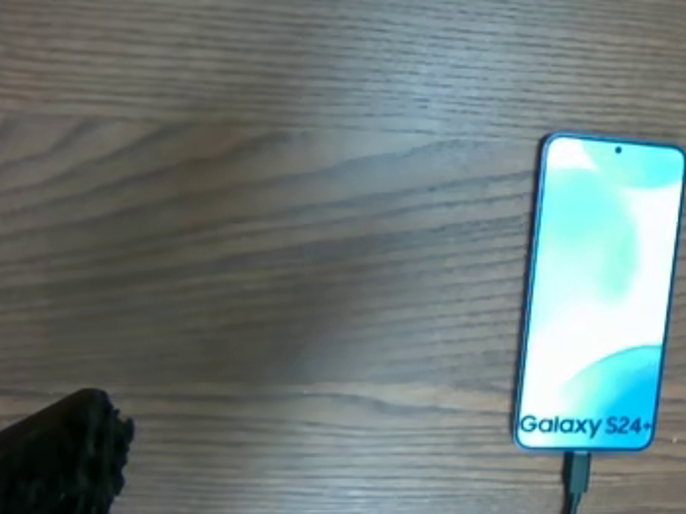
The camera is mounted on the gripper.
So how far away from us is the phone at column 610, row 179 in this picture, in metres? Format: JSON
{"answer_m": 0.311}
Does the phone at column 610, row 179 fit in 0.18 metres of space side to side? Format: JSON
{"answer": true}
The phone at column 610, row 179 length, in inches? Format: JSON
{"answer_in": 6.2}
